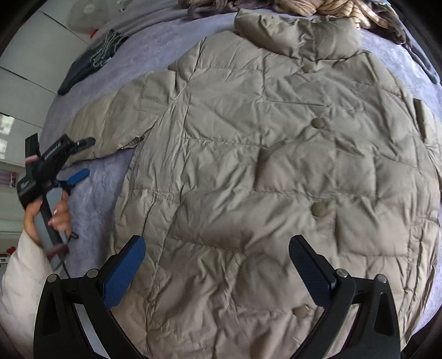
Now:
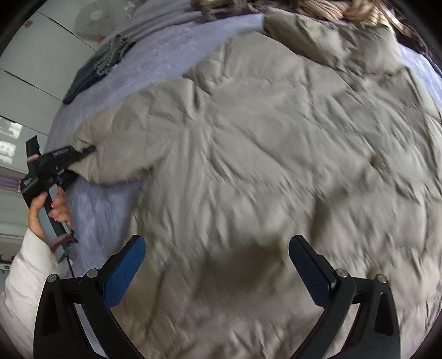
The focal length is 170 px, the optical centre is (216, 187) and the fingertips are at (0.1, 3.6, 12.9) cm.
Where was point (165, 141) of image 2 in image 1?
[153, 116]
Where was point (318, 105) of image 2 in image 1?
[269, 85]
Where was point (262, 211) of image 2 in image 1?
[219, 158]
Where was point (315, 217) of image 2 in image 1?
[258, 161]
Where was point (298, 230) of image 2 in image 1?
[245, 169]
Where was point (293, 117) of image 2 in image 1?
[248, 95]
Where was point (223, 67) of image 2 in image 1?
[198, 60]
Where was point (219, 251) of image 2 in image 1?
[188, 190]
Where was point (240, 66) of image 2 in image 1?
[211, 59]
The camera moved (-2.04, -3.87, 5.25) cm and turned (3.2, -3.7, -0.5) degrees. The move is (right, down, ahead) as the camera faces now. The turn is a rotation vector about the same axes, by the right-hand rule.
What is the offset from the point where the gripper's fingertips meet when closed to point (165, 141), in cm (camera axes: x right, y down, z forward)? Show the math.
In image 1: (153, 116)
Lens distortion: too large to triangulate
Depth by eye ≈ 16.9 cm
Right of the camera ≈ -5.4 cm
Down from the camera ≈ -5.0 cm
From the fingertips = (right, down, depth) - fingertips = (-5.4, -5.0, 16.9) - (0.1, 3.6, 12.9) = (-5.5, -8.6, 4.0) cm
Is that point where the fingertips would close? no
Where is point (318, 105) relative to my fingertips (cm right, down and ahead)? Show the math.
In image 1: (269, 85)
Lens distortion: too large to triangulate
Depth by eye ≈ 13.3 cm
Right of the camera ≈ 10.2 cm
Down from the camera ≈ -8.3 cm
From the fingertips = (right, down, depth) - fingertips = (10.2, -8.3, 13.3) - (0.1, 3.6, 12.9) = (10.1, -11.9, 0.4) cm
Is that point where the fingertips would close? no
